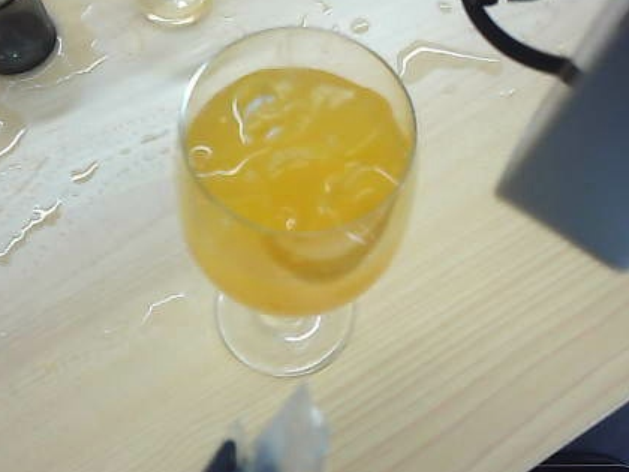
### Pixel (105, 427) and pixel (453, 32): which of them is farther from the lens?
pixel (453, 32)

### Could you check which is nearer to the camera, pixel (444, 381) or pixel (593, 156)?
pixel (593, 156)

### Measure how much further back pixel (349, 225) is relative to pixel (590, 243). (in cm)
8.4 cm

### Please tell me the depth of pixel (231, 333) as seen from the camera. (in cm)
35.8 cm

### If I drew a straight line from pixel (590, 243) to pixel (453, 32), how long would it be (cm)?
36.5 cm

